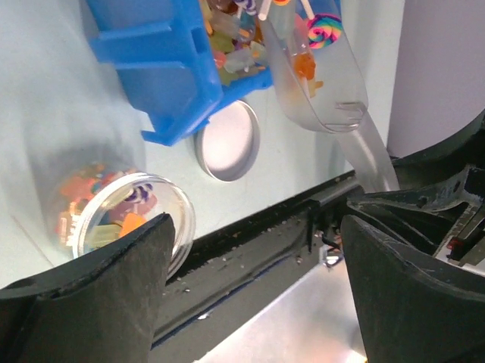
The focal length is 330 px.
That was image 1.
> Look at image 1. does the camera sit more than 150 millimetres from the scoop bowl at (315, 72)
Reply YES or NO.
YES
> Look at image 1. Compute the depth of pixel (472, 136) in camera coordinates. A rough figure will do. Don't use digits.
One hundred ninety-two millimetres
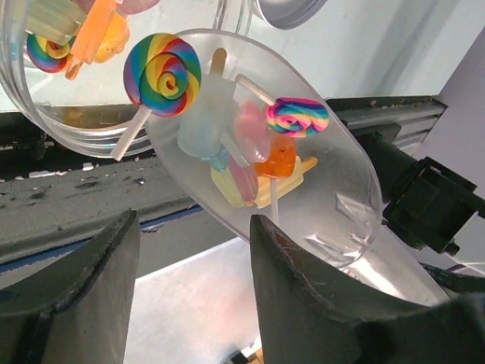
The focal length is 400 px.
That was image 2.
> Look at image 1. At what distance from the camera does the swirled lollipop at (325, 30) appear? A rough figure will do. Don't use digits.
One hundred ninety-one millimetres
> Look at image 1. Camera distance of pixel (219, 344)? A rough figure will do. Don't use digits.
Four hundred one millimetres
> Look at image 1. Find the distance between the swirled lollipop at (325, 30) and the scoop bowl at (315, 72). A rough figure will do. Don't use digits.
Twenty-five millimetres
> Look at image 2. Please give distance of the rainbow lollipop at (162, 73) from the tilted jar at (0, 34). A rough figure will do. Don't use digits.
Forty-seven millimetres
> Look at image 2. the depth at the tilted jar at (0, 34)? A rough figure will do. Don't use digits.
Ninety-two millimetres
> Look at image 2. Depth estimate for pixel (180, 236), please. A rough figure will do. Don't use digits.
Three hundred twenty-three millimetres
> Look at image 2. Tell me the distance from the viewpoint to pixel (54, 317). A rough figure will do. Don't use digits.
Sixty millimetres
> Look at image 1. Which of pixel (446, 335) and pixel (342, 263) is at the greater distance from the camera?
Pixel (342, 263)
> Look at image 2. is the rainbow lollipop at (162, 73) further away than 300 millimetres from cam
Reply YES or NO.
NO
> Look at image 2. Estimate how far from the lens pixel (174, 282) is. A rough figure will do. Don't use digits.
Three hundred seventy-one millimetres
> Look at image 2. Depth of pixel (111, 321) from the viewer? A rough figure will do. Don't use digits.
Ninety-eight millimetres
